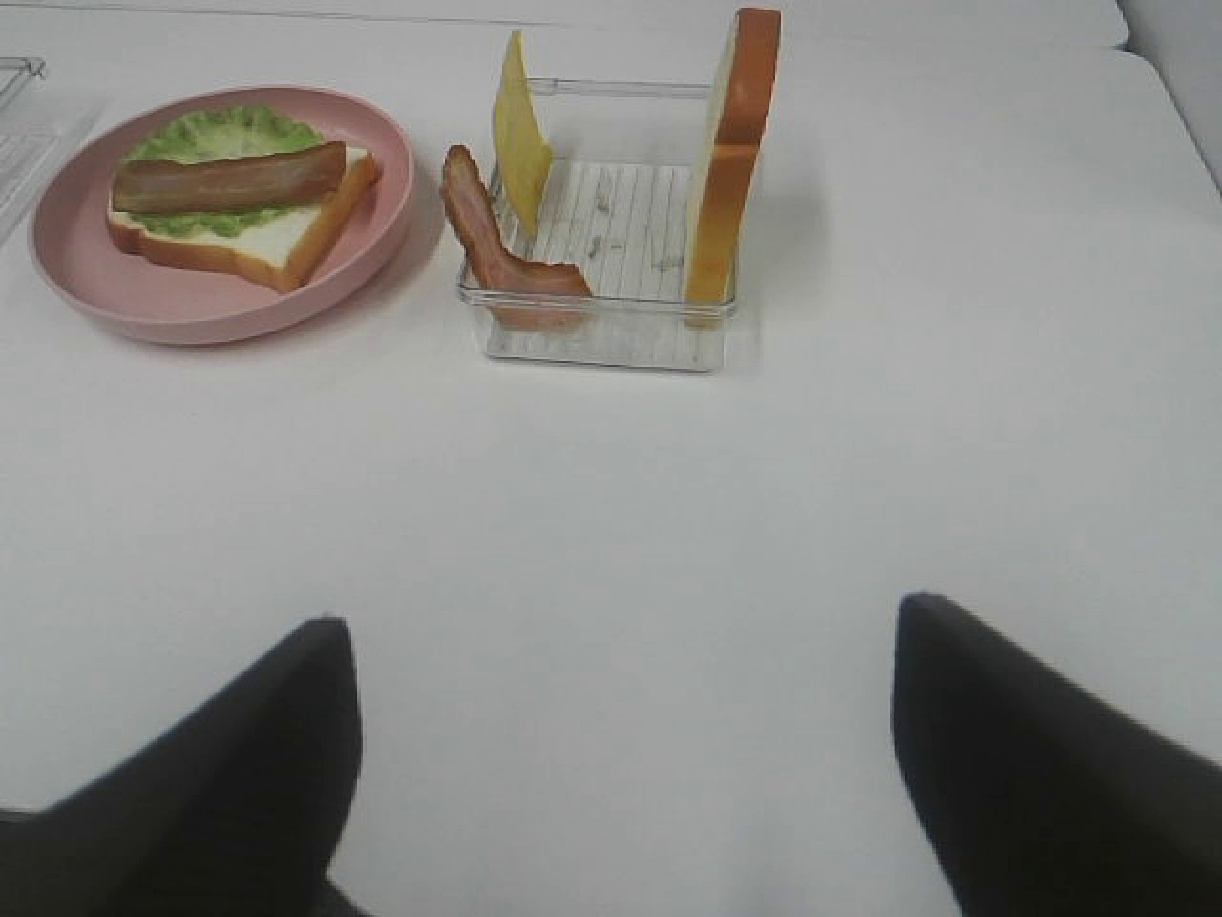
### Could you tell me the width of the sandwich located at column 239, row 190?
Close to 12.8 centimeters.

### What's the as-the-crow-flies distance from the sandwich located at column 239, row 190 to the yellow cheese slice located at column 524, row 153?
approx 15.6 centimeters

